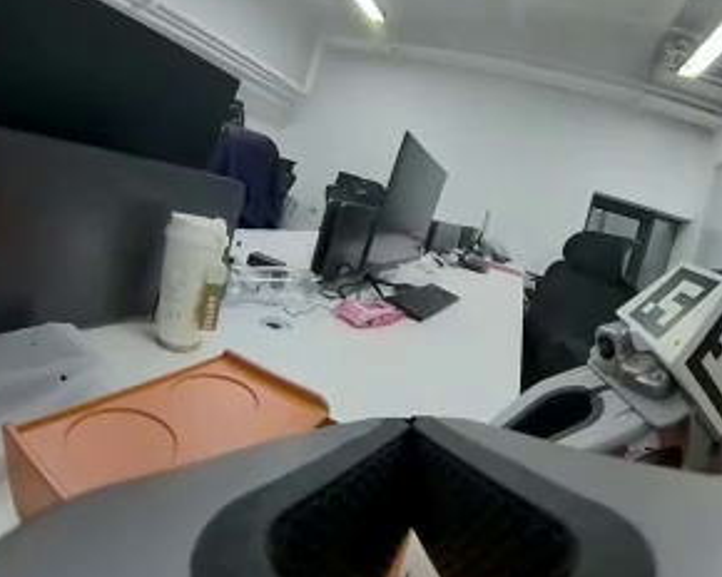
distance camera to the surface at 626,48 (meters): 2.96
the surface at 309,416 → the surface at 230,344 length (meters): 0.31
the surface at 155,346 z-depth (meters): 0.54
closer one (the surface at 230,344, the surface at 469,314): surface at 230,344
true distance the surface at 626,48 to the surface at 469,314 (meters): 4.05
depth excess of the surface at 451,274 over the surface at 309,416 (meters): 1.60
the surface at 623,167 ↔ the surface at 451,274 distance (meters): 2.97
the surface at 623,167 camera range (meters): 3.34
